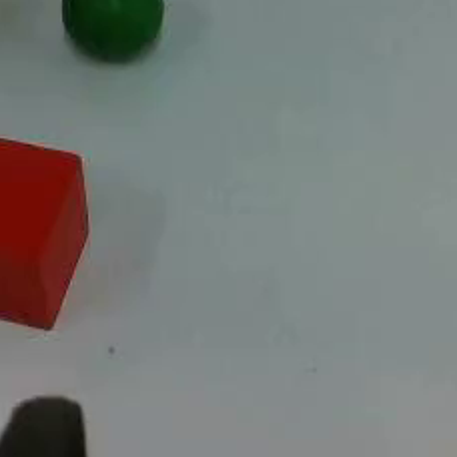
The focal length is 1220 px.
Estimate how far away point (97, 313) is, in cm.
46.0
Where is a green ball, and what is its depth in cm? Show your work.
Location: (111, 7)
Edges: (63, 10), (163, 10)
Size in the image = 163 - 63 = 100 px
Physical size ≈ 4.3 cm
Depth = focal length * physical size / size in the image = 1220 * 4.3 / 100 = 52.5 cm
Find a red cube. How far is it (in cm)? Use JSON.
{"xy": [1, 223], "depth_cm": 42.6}
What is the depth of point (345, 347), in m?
0.448
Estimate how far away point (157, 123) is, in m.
0.520
